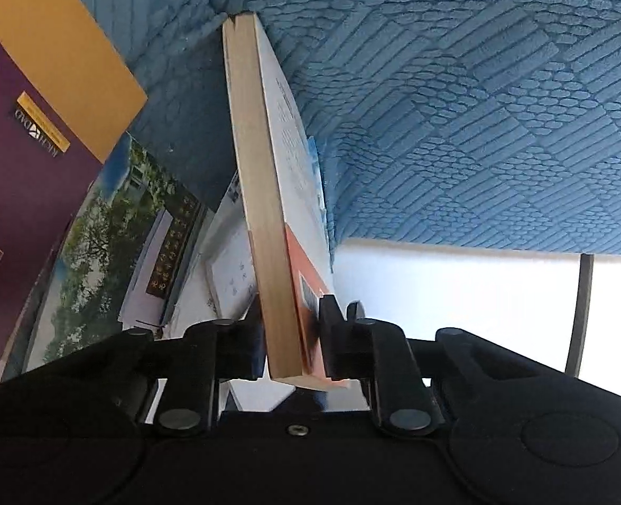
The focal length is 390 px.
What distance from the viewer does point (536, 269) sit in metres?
0.51

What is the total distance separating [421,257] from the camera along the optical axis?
0.57 metres

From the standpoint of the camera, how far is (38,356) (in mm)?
143

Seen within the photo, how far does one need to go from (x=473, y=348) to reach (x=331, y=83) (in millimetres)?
238

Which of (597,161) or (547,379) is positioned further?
(597,161)

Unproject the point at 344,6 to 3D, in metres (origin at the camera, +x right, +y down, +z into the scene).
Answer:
(0.021, -0.144, 0.199)

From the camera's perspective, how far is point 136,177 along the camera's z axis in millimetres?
183

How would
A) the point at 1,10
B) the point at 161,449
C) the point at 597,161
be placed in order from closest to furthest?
the point at 161,449 < the point at 1,10 < the point at 597,161

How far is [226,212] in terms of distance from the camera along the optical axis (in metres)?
0.26

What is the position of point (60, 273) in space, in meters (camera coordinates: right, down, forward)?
(-0.112, 0.012, 0.151)

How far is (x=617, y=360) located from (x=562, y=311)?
125 millimetres

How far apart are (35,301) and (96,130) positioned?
80 mm

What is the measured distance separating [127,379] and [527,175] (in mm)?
347

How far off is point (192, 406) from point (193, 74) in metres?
0.20

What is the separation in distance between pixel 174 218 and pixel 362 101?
16.9cm

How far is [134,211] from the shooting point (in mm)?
188

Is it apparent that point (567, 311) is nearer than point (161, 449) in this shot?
No

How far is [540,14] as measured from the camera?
0.17 m

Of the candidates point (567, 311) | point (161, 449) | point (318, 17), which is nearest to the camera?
point (161, 449)

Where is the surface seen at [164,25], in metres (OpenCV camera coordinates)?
(-0.078, -0.119, 0.172)

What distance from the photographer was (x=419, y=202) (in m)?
0.40

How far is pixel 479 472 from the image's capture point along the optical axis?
48 mm

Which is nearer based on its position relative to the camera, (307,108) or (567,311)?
(307,108)
